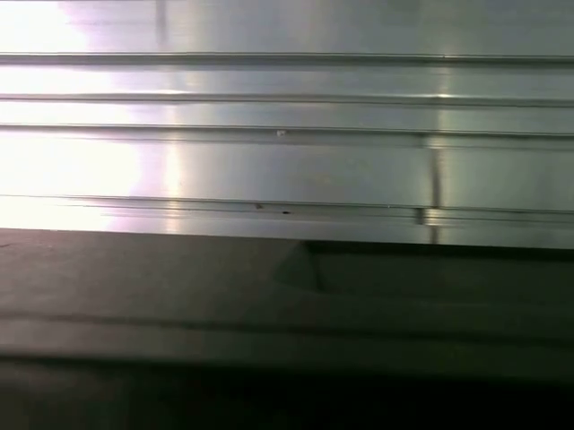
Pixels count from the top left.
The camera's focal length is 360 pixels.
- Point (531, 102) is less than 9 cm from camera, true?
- no
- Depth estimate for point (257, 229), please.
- 22.0 cm
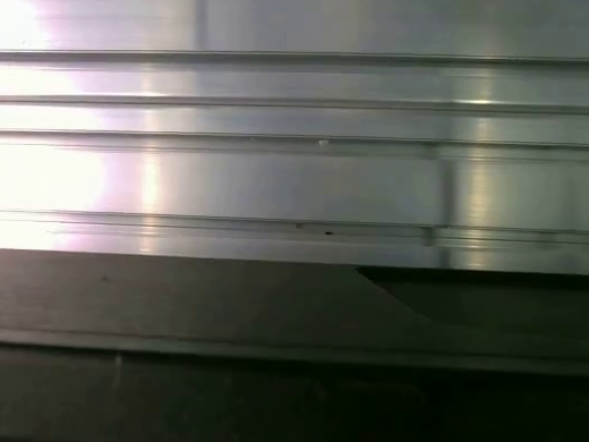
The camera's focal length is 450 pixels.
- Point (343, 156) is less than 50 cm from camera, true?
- yes
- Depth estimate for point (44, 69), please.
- 22.2 cm
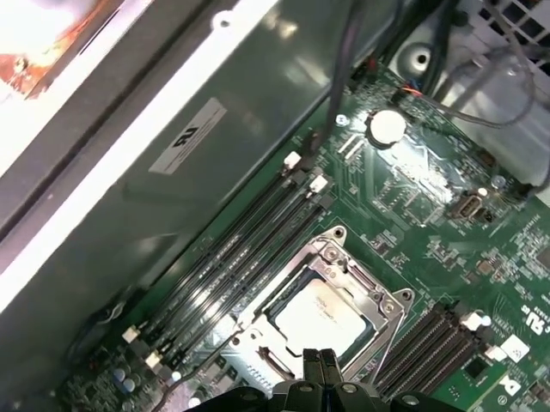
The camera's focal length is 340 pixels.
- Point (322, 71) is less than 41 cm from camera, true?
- yes
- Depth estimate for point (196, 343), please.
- 21.6 cm
